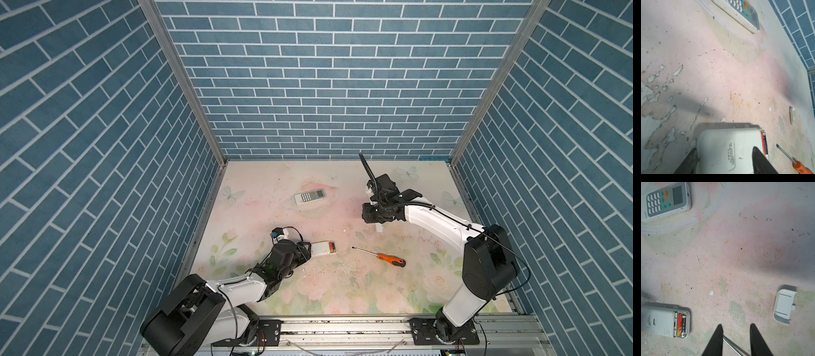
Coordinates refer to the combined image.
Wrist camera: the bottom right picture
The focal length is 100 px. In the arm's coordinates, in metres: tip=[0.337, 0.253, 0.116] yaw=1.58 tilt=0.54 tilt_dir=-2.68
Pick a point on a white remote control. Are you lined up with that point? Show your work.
White remote control: at (658, 320)
Going straight down, the gripper lands at: (747, 301)
Error right in the image ≈ -0.201 m
Error up in the image ≈ -0.049 m
Image right, in the arm's axes = (cos(yaw), sin(yaw)) = (cos(1.58), sin(1.58)) = (-0.009, 1.000)
Image up, in the arm's axes = (-sin(yaw), cos(yaw)) = (-1.000, -0.009)
Move = error right × image right + error up × image up = -0.201 × (-0.009, 1.000) + (-0.049) × (-1.000, -0.009) = (0.051, -0.201) m
Target = tip + move = (0.337, 0.253) + (0.051, -0.201) = (0.388, 0.052) m
Distance to move = √(0.051² + (-0.201)²) = 0.207 m
Lined up (within 0.02 m)? 0.207 ≥ 0.02, so no
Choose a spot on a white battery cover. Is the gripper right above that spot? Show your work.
White battery cover: at (784, 307)
Going straight down, the gripper lands at: (747, 301)
Error right in the image ≈ 0.068 m
Error up in the image ≈ -0.007 m
Image right, in the arm's axes = (cos(yaw), sin(yaw)) = (cos(1.58), sin(1.58)) = (-0.009, 1.000)
Image up, in the arm's axes = (-sin(yaw), cos(yaw)) = (-1.000, -0.009)
Move = error right × image right + error up × image up = 0.068 × (-0.009, 1.000) + (-0.007) × (-1.000, -0.009) = (0.006, 0.068) m
Target = tip + move = (0.337, 0.253) + (0.006, 0.068) = (0.343, 0.321) m
Distance to move = √(0.006² + 0.068²) = 0.068 m
Lined up (within 0.02 m)? 0.068 ≥ 0.02, so no
